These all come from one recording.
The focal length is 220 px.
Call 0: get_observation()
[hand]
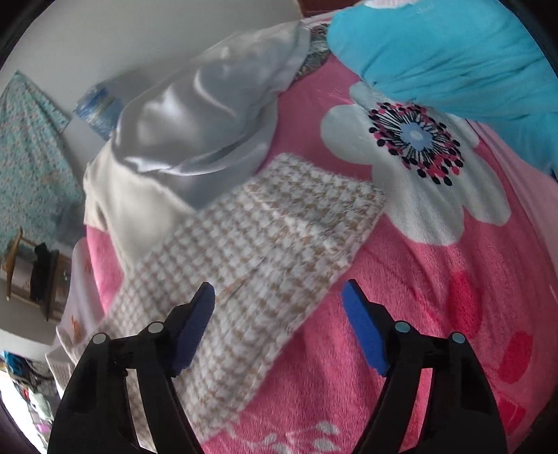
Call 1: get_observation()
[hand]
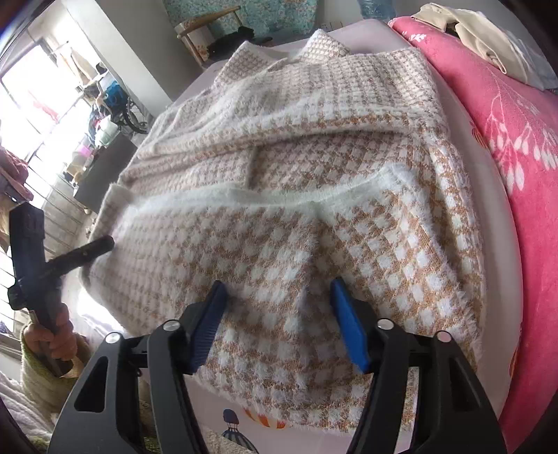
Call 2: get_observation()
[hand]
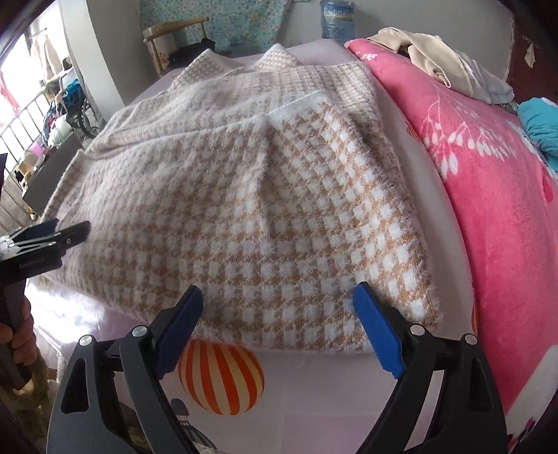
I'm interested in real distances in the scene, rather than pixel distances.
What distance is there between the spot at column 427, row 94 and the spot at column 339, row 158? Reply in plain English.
approx 9.0 inches
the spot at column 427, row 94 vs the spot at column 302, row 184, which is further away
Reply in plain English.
The farther one is the spot at column 427, row 94.
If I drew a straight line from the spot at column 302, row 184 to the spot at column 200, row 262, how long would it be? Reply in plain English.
Around 3.4 inches, point to point.
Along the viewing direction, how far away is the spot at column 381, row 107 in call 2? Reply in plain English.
It's roughly 7.8 inches from the lens.
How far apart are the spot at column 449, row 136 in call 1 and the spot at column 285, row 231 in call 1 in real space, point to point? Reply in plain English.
I get 5.9 inches.
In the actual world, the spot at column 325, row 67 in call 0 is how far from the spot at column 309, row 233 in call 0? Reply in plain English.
Around 13.5 inches.
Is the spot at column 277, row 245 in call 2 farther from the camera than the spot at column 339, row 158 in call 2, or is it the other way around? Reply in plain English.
The spot at column 339, row 158 in call 2, by depth.
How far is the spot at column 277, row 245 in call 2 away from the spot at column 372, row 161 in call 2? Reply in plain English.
I get 3.2 inches.
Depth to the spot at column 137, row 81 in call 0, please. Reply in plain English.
About 38.2 inches.
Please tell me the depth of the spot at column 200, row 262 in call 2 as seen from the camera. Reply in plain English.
It's about 5.0 inches away.
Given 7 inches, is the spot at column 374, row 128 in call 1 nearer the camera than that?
Yes.
